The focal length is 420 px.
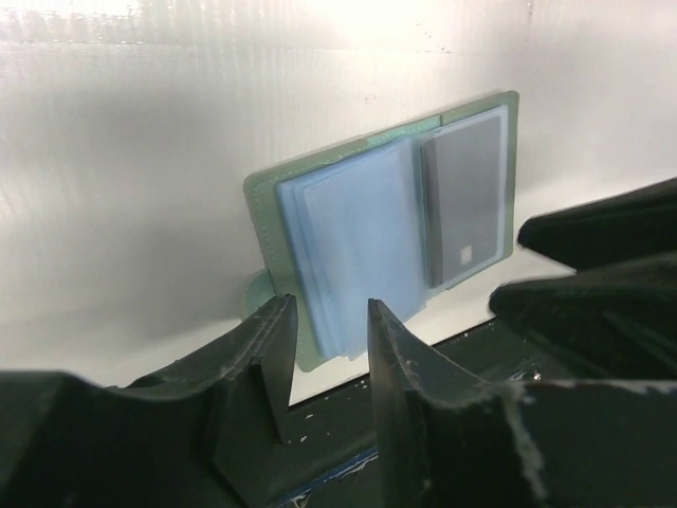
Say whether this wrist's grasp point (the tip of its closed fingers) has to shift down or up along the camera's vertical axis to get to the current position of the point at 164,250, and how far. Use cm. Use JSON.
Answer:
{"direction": "up", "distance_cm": 1.9}

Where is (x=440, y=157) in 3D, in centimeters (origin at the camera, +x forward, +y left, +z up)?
(20.5, -4.8, 5.0)

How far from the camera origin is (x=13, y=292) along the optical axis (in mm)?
130

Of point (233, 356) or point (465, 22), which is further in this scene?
point (465, 22)

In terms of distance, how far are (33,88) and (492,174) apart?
0.682ft

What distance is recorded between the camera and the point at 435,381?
75 millimetres

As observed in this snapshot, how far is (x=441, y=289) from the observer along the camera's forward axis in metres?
0.24

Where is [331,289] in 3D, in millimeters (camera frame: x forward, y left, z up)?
(193, 5, -14)

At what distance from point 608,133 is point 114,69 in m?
0.31

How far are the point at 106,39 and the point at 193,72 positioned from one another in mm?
26

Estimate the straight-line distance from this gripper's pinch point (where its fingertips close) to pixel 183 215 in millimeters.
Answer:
62

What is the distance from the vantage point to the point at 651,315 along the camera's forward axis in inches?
4.57

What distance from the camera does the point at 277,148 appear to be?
0.16 meters

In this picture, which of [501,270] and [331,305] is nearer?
[331,305]

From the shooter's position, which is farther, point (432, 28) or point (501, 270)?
point (501, 270)

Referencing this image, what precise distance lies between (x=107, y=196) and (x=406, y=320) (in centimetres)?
15.7

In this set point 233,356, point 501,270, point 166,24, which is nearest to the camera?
point 233,356

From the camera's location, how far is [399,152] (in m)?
0.19

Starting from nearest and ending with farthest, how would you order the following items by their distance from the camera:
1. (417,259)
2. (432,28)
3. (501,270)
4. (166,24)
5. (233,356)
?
1. (233,356)
2. (166,24)
3. (432,28)
4. (417,259)
5. (501,270)

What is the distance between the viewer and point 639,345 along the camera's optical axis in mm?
122

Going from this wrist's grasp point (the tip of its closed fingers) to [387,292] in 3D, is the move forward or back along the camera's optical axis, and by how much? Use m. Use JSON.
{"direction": "forward", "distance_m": 0.063}

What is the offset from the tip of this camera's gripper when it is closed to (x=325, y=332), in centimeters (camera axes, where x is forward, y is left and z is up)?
(5.0, 0.4, -2.0)

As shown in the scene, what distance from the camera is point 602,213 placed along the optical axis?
164 millimetres

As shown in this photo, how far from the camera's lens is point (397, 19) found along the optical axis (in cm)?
17.1

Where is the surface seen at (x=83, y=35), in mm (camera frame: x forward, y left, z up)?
(118, 75, 64)

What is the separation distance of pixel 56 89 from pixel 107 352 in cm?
9.1

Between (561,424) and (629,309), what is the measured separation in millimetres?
109
